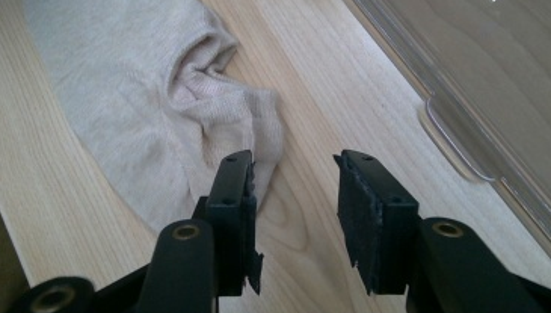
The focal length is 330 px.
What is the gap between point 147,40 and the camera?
0.539 ft

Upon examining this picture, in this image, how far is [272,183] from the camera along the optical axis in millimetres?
147

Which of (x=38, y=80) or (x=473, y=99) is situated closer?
(x=473, y=99)

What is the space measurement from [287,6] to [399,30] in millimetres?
54

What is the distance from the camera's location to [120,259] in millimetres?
147

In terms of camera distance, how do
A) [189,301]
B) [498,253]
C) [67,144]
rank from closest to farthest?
1. [189,301]
2. [498,253]
3. [67,144]

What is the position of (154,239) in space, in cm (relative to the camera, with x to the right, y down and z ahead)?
(-5.5, 3.8, 14.8)

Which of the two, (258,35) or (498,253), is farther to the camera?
(258,35)

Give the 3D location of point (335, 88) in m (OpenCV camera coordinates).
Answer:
(0.028, -0.031, 0.152)

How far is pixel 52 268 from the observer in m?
0.149

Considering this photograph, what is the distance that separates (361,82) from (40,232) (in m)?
0.167

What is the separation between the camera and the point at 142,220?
149 millimetres

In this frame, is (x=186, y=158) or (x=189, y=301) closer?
(x=189, y=301)

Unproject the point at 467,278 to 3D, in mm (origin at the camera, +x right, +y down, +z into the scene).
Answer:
(31, 20, 54)

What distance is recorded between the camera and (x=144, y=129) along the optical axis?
0.513 ft

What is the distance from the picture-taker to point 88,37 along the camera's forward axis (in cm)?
16.8

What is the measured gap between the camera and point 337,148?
0.147 metres

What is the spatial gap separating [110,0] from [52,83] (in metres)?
0.053

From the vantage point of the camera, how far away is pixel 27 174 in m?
0.158

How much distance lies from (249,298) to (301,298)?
2.2 cm

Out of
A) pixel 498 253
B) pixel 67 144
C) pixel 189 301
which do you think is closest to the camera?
pixel 189 301

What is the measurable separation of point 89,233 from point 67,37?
10.4 centimetres

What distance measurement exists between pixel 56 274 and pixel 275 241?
4.04 inches
